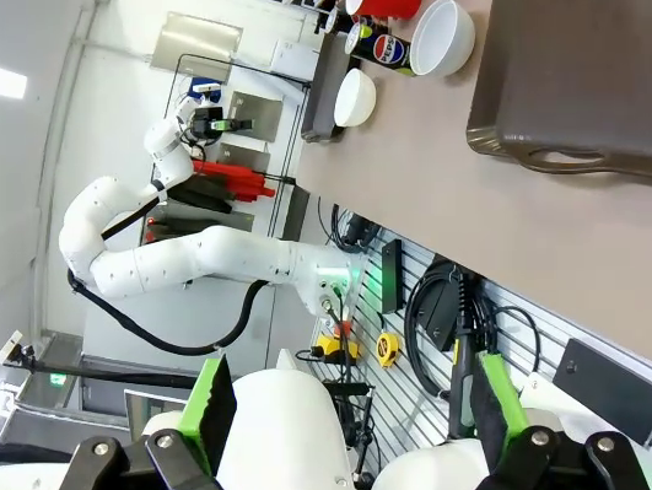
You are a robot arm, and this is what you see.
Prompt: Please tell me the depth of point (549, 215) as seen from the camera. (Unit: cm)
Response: Around 36.8 centimetres

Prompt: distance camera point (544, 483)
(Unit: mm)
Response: Around 82 millimetres

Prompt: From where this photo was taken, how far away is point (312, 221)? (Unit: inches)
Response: Around 165.6 inches

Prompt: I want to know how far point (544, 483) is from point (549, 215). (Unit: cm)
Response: Around 33.4 centimetres

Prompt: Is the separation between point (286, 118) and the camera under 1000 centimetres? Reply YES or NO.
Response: YES

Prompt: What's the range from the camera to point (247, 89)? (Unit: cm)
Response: Around 431.8 centimetres

